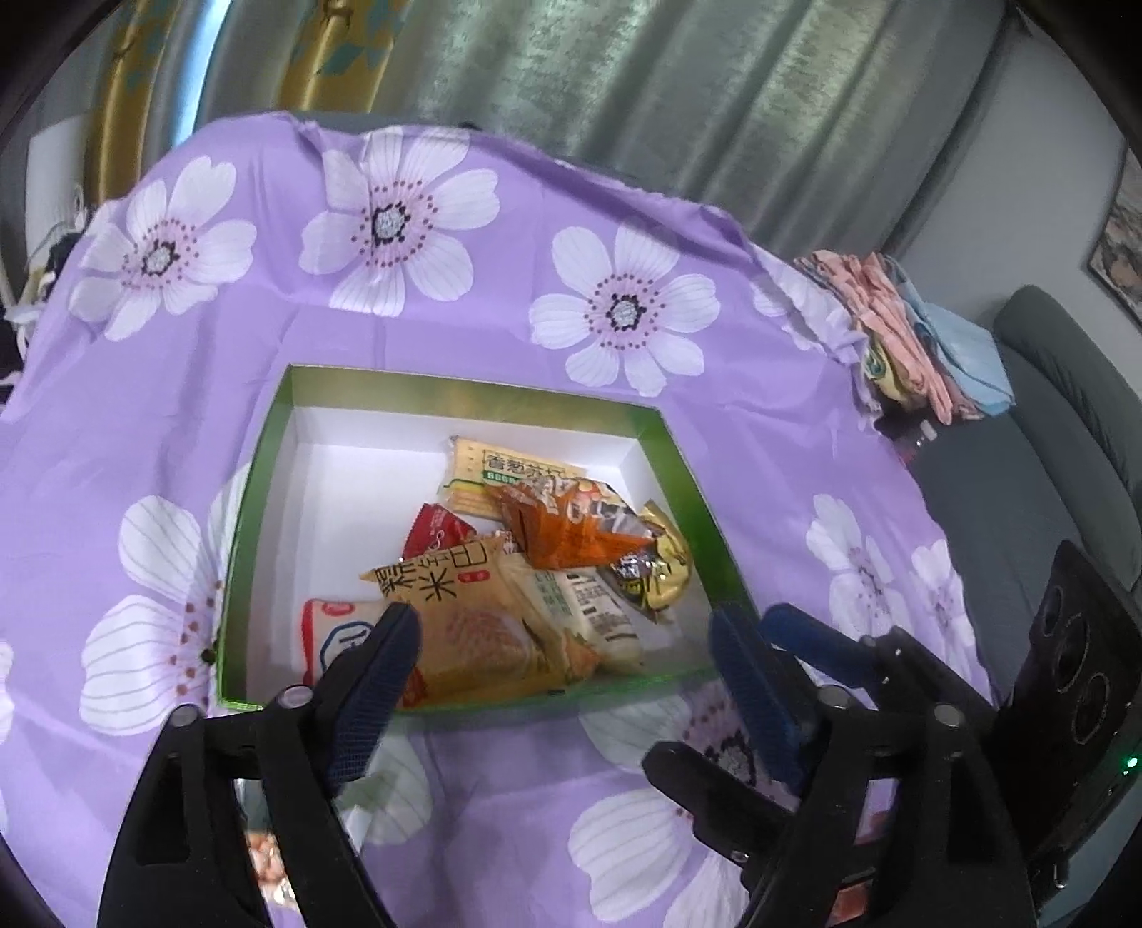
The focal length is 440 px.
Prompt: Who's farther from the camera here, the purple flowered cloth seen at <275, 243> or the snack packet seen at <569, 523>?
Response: The purple flowered cloth.

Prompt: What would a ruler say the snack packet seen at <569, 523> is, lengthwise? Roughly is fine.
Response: 7cm.

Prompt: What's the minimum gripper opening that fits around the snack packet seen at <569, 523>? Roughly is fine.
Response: 5cm.

